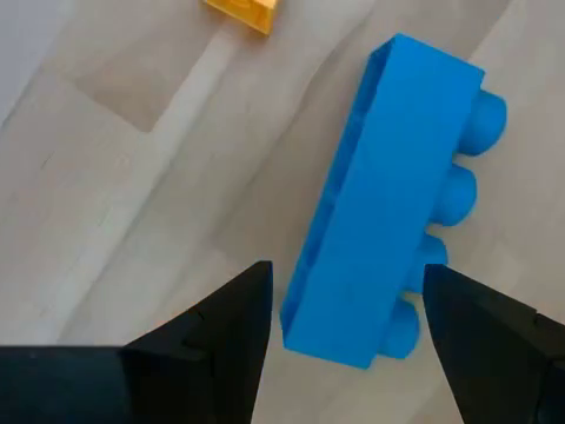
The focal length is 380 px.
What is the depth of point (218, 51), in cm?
16.0
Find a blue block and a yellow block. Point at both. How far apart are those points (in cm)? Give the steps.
Blue block: pixel (425, 116), depth ≈ 14.4 cm
Yellow block: pixel (256, 18), depth ≈ 14.7 cm
Offset across the image ≈ 7.6 cm
Depth offset = 14.7 − 14.4 = 0.3 cm
Straight-line distance = √(offset across the image² + depth offset²) = √(7.6² + 0.3²) = 7.6 cm
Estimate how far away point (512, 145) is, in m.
0.184
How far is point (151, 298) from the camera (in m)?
0.179
